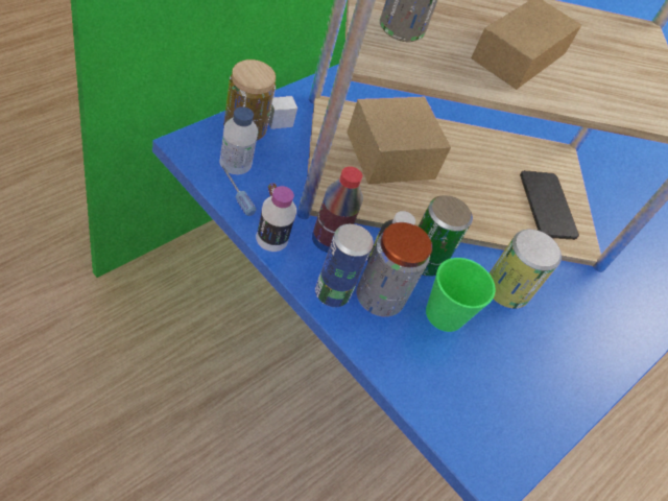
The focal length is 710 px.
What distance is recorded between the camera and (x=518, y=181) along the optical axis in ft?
4.130

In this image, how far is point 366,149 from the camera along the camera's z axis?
1.163m

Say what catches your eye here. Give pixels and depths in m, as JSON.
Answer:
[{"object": "can", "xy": [524, 267], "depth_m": 1.021}, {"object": "bottle", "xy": [239, 142], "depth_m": 1.083}, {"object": "box", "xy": [525, 42], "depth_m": 0.936}]

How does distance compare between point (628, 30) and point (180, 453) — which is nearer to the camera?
point (628, 30)

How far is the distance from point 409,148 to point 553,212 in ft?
0.928

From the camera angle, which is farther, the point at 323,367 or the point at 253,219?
the point at 323,367

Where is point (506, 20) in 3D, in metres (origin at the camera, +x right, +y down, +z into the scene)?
(0.230, -0.308, 0.959)

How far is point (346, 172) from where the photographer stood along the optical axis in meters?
0.987

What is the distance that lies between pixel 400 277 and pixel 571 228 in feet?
1.331

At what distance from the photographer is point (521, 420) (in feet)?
3.225

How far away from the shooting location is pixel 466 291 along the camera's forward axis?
1.054m

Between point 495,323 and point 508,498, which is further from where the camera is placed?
point 495,323

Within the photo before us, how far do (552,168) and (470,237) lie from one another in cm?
26.3

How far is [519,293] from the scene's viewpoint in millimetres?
1062

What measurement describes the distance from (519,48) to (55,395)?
3.867 feet

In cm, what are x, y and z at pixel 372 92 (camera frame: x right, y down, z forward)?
(7.1, -29.9, 134.1)

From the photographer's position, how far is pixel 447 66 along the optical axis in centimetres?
95.3

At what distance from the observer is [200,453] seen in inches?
59.44
